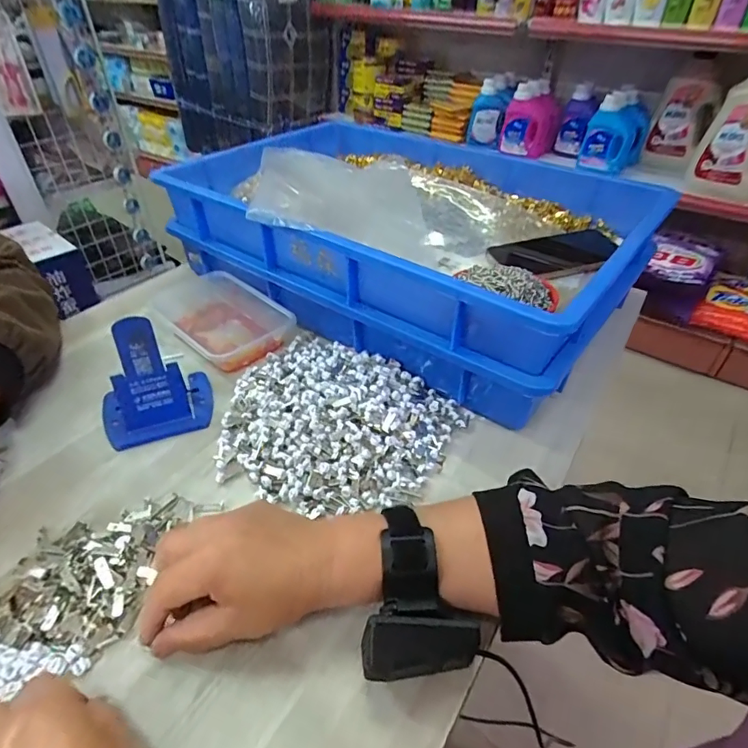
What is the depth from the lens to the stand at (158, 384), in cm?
45.7
